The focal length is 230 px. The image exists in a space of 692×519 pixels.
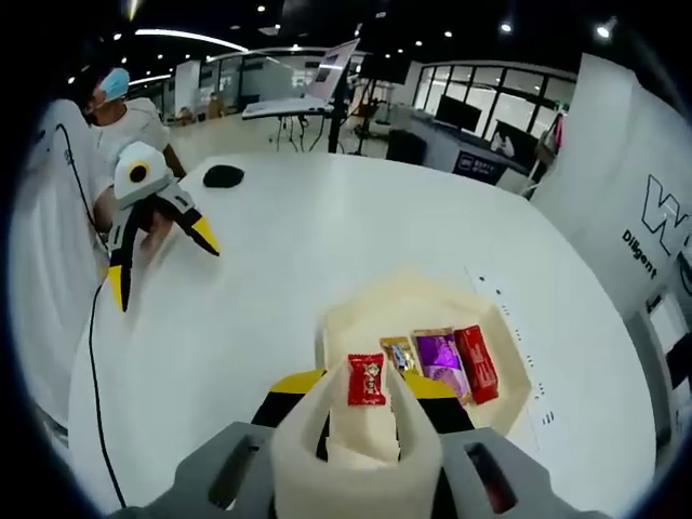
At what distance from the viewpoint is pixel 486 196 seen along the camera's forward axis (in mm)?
606

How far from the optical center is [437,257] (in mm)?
330

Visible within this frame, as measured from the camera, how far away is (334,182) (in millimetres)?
455

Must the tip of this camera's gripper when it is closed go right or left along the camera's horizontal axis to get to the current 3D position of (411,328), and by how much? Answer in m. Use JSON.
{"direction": "right", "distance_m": 0.043}

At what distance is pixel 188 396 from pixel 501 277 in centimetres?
44.2

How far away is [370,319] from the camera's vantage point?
22.6 cm

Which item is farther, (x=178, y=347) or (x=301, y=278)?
(x=301, y=278)

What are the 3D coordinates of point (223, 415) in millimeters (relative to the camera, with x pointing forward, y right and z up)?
(135, -112, -121)

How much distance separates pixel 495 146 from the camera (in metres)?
1.73

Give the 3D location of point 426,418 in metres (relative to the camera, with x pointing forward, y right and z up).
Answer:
(0.060, 0.022, -0.049)

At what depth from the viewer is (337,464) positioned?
0.430 feet

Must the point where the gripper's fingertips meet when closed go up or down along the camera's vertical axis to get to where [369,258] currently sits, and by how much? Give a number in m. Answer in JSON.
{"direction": "up", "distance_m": 0.069}

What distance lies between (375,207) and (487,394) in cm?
34.4

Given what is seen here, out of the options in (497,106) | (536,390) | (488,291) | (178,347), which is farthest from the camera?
(497,106)

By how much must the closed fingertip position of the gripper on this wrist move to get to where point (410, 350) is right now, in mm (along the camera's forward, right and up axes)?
(73, 37, -21)

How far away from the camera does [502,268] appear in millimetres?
347

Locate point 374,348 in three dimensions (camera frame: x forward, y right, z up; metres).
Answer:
(0.203, 0.015, -0.074)

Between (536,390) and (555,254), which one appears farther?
(555,254)

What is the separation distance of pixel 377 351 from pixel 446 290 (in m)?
0.11

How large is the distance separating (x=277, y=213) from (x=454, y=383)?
333mm

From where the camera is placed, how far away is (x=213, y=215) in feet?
1.03

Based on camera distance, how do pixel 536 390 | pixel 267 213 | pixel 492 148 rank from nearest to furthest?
1. pixel 536 390
2. pixel 267 213
3. pixel 492 148

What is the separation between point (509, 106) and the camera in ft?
8.31

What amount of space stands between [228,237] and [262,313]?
14.3 cm

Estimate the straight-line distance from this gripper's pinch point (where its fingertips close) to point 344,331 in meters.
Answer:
0.09

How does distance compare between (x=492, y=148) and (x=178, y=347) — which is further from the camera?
(x=492, y=148)

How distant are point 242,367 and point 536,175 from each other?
9.124 feet
